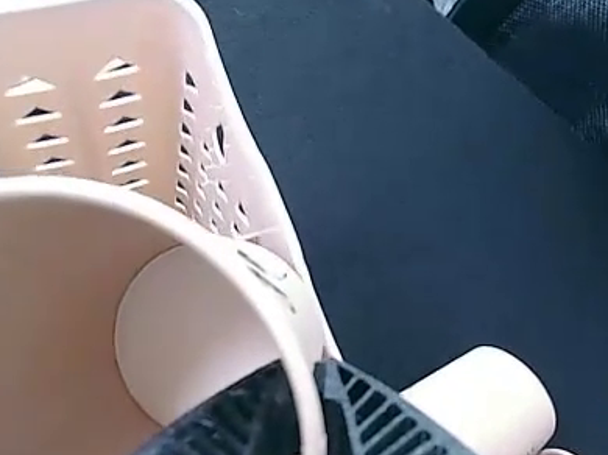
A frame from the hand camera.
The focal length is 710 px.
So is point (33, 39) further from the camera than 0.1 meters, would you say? yes
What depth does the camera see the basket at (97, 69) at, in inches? 8.8
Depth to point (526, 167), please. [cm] 38.8
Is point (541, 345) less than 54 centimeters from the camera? yes
